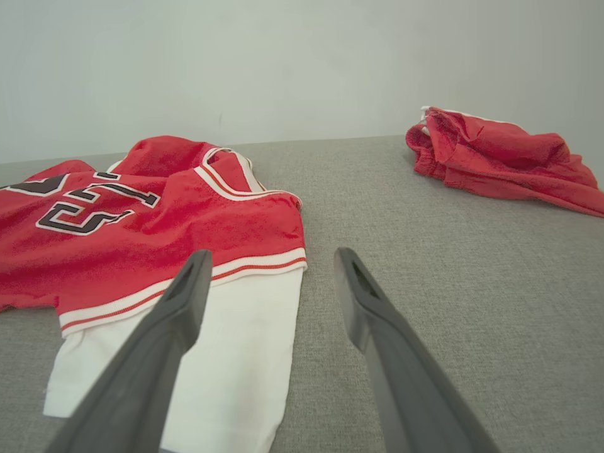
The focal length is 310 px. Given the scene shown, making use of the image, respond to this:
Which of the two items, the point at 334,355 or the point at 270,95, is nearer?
the point at 334,355

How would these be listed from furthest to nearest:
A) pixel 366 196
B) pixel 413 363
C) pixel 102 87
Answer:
pixel 102 87
pixel 366 196
pixel 413 363

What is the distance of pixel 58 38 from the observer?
1.745ft

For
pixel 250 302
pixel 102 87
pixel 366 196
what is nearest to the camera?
pixel 250 302

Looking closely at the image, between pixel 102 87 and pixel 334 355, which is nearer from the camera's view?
pixel 334 355

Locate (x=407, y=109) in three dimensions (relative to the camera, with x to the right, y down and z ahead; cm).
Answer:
(19.4, -21.6, 60.3)

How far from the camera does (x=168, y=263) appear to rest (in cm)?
21.8

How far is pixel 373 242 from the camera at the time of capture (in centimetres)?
24.9

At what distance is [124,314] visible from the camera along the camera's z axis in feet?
0.620

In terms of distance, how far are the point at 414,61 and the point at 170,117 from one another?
1.500ft

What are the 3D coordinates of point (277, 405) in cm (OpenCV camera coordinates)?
(-1.3, 9.3, 15.4)

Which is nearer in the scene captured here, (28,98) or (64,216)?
(64,216)

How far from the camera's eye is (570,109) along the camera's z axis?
1.977ft

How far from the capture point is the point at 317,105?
0.599 metres

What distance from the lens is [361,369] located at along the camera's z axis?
0.551 feet

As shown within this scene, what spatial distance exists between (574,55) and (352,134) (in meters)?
0.393

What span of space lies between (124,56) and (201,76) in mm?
139

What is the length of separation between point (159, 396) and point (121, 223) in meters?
0.203

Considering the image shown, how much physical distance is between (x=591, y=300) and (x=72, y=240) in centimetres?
35.8

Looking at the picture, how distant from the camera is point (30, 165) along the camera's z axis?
17.42 inches

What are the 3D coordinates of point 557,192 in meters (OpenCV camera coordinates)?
(0.225, -0.030, 0.284)

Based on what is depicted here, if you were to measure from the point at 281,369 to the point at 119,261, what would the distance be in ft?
0.460

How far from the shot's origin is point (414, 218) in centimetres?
27.3
